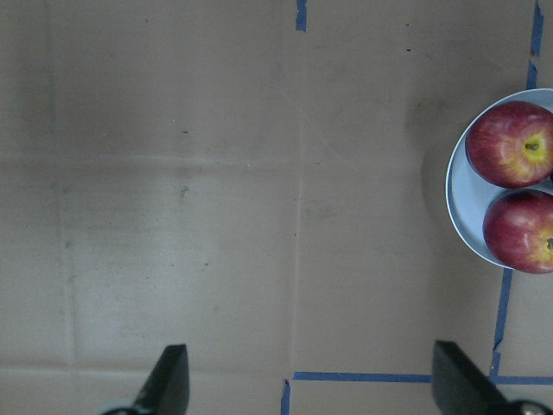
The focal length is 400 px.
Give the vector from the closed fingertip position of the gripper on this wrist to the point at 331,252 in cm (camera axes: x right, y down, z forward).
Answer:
(4.5, -1.0, 27.0)

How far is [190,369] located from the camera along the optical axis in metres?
0.452

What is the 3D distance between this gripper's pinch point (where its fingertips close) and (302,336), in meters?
0.298

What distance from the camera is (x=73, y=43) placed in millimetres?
393

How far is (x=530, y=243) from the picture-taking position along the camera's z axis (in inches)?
14.18

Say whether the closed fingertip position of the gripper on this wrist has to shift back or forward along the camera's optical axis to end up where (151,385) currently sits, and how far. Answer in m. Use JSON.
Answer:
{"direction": "back", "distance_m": 0.043}

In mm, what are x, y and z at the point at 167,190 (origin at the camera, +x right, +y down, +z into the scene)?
(-115, -19, 418)

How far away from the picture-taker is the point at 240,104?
1.325 feet

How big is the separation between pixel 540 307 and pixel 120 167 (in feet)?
1.570

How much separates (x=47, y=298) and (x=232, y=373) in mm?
218

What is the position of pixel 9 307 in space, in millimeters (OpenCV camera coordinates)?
(-294, 108, 438)

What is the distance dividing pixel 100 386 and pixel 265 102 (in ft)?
1.196

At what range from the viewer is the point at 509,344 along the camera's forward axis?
17.69 inches

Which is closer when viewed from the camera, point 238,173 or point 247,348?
point 238,173

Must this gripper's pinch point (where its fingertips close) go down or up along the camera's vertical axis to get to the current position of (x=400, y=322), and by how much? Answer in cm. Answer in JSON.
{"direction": "down", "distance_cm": 6.9}

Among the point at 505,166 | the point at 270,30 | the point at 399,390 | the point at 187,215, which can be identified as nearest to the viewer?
the point at 505,166

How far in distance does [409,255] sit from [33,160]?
40.6 centimetres

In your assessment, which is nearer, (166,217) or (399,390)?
(166,217)

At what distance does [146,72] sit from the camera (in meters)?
0.398

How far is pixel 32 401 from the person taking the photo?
1.494 feet

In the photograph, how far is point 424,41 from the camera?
1.295ft

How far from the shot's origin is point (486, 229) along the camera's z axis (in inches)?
15.81

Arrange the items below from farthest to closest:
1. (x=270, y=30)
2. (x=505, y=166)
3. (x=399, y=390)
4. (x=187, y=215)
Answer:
(x=399, y=390), (x=187, y=215), (x=270, y=30), (x=505, y=166)

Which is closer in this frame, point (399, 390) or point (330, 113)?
point (330, 113)

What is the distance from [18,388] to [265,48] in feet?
1.520

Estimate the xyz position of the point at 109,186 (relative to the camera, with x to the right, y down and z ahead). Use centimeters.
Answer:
(-17.5, -2.3, 41.7)

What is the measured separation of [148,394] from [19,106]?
0.399m
